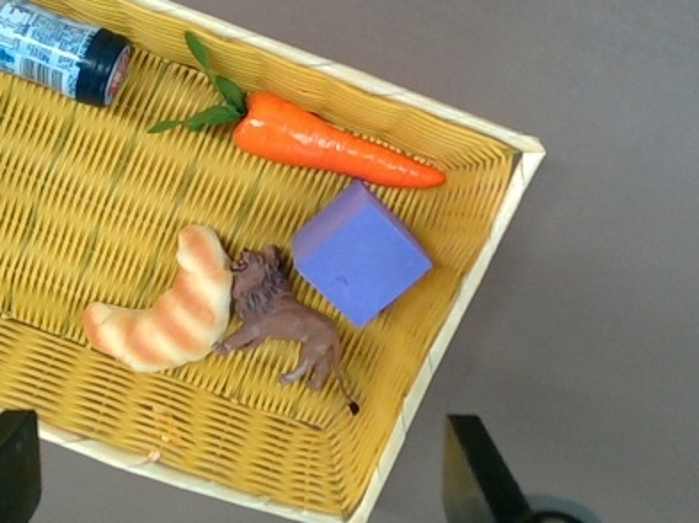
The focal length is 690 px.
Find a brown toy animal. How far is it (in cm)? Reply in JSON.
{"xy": [267, 308], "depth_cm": 46.5}
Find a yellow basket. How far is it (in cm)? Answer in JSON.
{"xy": [2, 203], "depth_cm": 48.3}
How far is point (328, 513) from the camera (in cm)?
46.3
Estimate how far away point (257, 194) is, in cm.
47.9
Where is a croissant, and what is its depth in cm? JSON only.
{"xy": [169, 335], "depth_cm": 46.4}
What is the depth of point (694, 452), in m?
0.517
